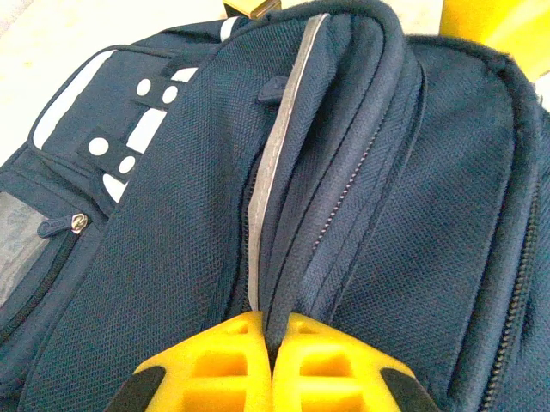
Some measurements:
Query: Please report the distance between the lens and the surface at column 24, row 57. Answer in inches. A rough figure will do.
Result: 17 in.
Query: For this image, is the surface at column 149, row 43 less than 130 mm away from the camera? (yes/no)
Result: no
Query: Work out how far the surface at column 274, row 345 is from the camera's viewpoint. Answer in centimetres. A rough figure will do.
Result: Estimated at 7 cm.
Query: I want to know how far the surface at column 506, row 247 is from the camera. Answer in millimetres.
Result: Roughly 96 mm.
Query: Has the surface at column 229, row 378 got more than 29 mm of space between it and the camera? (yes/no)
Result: yes
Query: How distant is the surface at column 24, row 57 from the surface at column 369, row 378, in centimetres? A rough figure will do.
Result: Looks like 56 cm.
